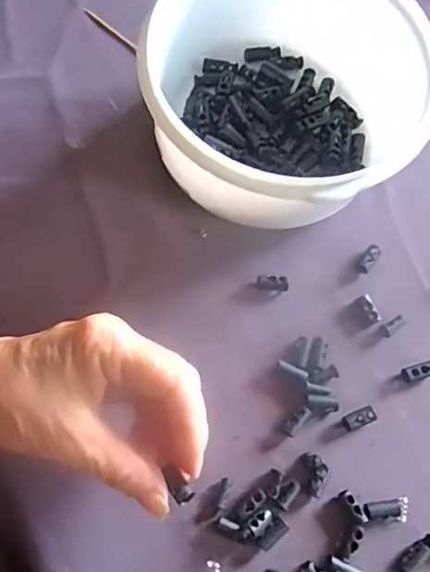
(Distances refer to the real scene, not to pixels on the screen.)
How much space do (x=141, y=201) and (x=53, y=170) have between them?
0.200ft

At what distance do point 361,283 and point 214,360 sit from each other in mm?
105

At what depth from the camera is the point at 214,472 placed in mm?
294

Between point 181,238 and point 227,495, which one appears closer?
point 227,495

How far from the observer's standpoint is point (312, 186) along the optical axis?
273 mm

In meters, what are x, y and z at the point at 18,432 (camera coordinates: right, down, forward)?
(-0.084, 0.063, 0.219)

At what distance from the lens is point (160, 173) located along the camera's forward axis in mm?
345

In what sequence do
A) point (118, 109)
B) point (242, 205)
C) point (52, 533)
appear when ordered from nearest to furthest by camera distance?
1. point (52, 533)
2. point (242, 205)
3. point (118, 109)

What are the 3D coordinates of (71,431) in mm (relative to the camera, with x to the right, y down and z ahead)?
(-62, 63, 222)

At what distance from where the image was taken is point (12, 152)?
33.8cm

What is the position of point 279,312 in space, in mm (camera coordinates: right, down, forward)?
(39, 17, 328)

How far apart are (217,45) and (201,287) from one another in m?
0.17

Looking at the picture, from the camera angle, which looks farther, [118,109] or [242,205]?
[118,109]

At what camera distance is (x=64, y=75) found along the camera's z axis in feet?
1.20

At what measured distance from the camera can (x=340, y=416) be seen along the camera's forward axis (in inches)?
12.20

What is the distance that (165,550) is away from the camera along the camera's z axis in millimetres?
276

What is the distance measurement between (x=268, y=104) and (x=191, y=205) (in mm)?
84

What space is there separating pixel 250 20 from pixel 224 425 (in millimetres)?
260

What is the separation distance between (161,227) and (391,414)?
0.18 metres

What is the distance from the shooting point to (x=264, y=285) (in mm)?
330

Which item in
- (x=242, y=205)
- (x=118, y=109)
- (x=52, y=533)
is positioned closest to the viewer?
(x=52, y=533)

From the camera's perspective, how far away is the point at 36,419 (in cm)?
21.9

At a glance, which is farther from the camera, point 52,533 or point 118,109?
point 118,109
